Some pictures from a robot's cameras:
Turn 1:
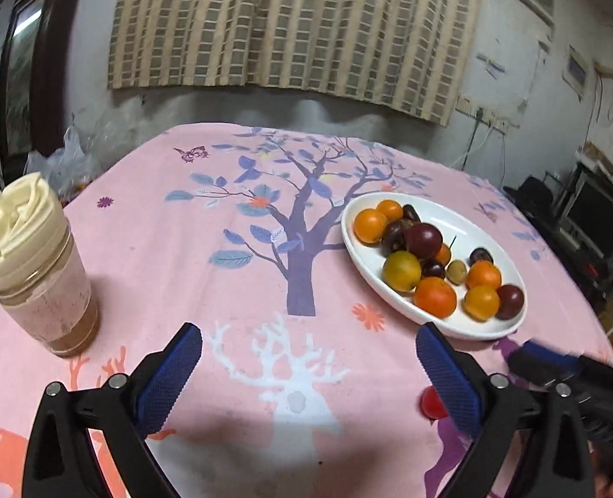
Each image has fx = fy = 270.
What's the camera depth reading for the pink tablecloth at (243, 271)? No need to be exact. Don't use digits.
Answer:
twenty-four centimetres
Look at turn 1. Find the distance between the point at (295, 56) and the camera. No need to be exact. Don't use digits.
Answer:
seventy-two centimetres
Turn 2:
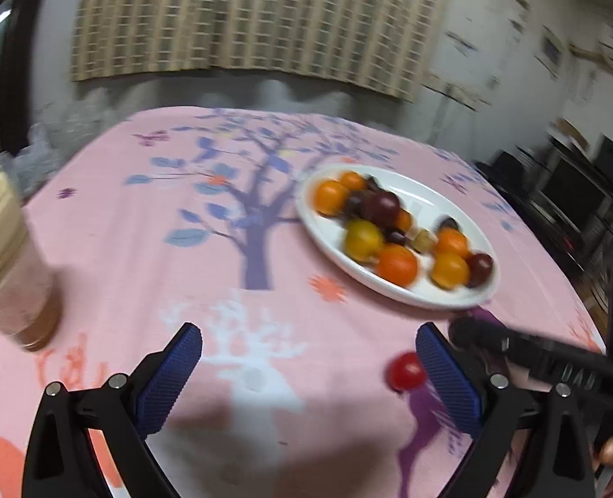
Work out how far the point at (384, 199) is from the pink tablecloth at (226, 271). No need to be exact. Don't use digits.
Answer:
sixteen centimetres
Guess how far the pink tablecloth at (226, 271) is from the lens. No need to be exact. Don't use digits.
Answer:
twenty-two centimetres
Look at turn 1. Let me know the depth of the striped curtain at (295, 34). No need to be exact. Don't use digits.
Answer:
sixty-six centimetres
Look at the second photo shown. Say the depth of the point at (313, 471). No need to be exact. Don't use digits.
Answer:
twelve centimetres
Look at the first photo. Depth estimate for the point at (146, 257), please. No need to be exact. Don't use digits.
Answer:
twenty-three centimetres
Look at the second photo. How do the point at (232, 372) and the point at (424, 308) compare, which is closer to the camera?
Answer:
the point at (232, 372)
